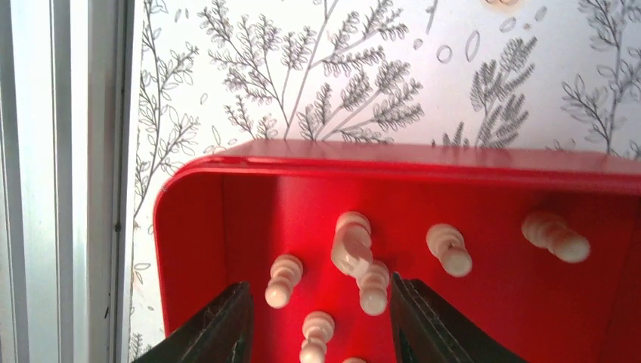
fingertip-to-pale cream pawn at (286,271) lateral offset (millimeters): left: 20
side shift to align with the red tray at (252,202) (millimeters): left: 37
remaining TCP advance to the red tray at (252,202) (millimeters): 66
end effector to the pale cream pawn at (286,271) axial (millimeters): 48
